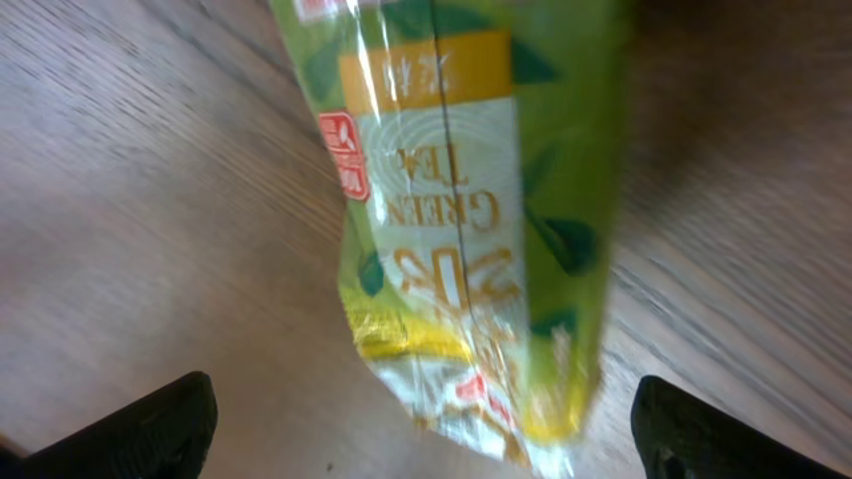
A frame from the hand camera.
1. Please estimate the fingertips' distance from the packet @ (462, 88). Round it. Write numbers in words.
six centimetres
